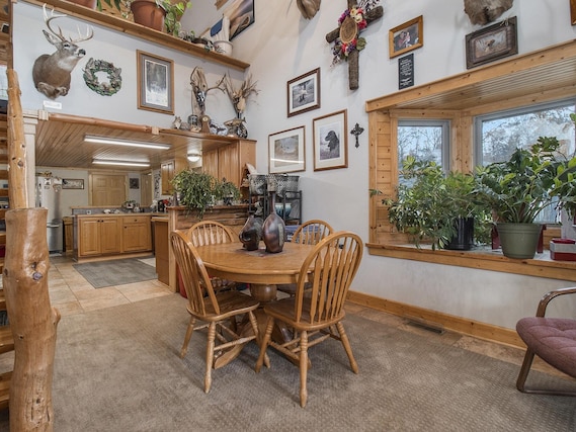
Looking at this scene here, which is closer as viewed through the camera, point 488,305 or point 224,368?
point 224,368

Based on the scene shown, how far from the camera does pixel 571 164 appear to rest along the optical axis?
1.92 meters

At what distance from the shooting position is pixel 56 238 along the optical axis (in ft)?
22.3

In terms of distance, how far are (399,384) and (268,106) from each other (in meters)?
3.80

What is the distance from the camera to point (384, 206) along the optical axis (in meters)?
3.13

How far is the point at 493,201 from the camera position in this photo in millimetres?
2295

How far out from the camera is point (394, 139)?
3.14 meters

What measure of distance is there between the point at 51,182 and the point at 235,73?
557 centimetres

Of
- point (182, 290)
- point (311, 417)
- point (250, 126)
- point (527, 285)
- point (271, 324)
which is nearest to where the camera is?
point (311, 417)

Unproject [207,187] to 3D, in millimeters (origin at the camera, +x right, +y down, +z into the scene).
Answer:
(-957, -333, 3459)

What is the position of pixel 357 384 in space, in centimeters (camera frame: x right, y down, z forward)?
(41, 99, 174)

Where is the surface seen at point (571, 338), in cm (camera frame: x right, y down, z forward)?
(133, 58, 142)

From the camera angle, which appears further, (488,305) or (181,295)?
(181,295)

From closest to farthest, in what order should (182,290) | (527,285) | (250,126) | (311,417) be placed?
(311,417) < (527,285) < (182,290) < (250,126)

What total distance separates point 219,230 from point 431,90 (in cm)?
241

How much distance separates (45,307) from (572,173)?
304cm

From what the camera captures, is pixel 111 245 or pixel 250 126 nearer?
pixel 250 126

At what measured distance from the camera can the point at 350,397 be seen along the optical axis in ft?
5.35

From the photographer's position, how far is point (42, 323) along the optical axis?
121cm

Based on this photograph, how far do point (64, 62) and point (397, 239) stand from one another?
3.94m

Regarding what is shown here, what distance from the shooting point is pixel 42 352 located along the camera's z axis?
1223 millimetres

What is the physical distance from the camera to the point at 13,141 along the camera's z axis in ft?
6.18

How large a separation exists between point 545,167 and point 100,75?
176 inches
